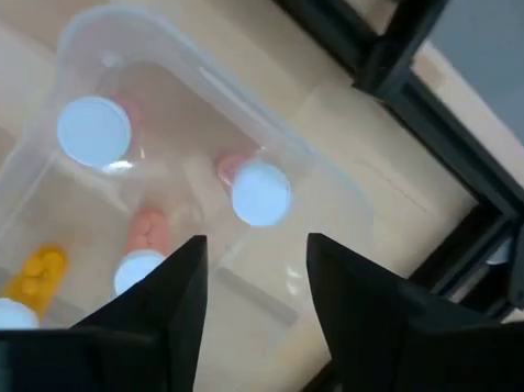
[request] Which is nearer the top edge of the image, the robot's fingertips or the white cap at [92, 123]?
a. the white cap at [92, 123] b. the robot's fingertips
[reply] a
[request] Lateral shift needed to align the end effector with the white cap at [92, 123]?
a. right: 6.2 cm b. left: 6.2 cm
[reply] b
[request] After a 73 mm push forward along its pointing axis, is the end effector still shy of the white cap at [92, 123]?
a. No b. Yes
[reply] a
